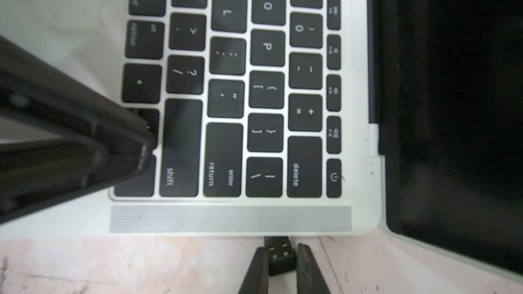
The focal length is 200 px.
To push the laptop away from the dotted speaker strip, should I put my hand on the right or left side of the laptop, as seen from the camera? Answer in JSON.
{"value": "left"}
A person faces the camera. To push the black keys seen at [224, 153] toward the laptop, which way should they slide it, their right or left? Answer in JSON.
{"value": "left"}
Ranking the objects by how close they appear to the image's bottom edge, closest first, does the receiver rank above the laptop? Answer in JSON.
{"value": "yes"}
